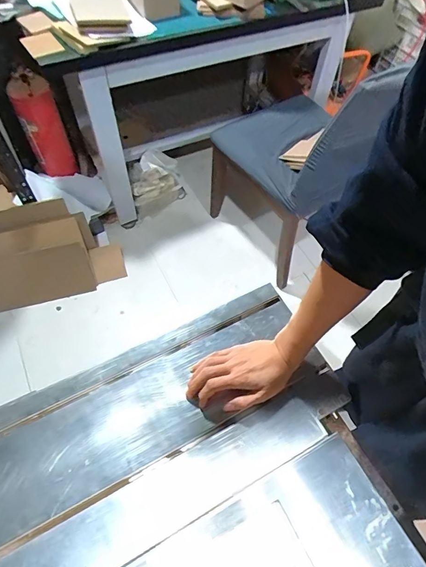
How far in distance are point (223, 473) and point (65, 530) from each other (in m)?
0.21

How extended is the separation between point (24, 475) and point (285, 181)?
1.04 m

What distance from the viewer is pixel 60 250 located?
4.496 ft

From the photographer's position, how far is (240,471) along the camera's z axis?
0.49 meters

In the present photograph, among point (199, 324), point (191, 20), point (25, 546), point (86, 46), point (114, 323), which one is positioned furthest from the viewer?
point (114, 323)

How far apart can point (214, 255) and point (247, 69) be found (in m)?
1.05

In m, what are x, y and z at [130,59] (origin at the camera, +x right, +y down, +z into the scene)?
(-0.240, -0.652, 1.058)

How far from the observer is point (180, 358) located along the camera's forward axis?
569 mm

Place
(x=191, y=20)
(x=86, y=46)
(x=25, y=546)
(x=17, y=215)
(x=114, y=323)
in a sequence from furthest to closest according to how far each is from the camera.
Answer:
(x=114, y=323)
(x=17, y=215)
(x=191, y=20)
(x=86, y=46)
(x=25, y=546)

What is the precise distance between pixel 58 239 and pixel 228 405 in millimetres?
1050

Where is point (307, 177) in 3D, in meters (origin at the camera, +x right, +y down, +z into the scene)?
(0.267, -0.298, 1.032)

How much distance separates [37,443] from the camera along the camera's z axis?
508mm

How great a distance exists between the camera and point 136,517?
0.47 m

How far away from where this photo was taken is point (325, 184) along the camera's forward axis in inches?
41.69

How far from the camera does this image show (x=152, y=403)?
533 mm

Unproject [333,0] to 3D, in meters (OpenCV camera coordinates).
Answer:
(0.403, -0.946, 1.213)

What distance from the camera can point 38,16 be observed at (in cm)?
106.7

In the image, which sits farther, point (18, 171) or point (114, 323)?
point (114, 323)

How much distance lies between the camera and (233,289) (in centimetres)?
172.4

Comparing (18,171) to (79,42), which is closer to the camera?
(79,42)

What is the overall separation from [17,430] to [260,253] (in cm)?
134.0

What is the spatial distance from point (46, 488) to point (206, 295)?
122.9 cm

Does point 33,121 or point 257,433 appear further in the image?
point 33,121
